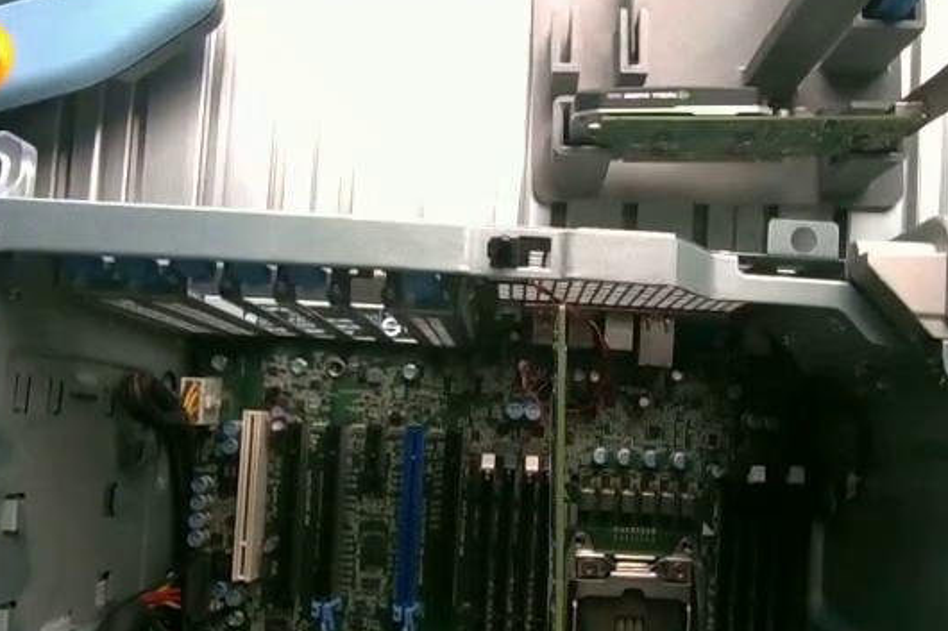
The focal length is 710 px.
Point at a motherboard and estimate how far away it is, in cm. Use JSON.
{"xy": [371, 521], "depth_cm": 36.4}
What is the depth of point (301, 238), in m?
0.219
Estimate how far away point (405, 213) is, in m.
0.385
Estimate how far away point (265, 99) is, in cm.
39.0
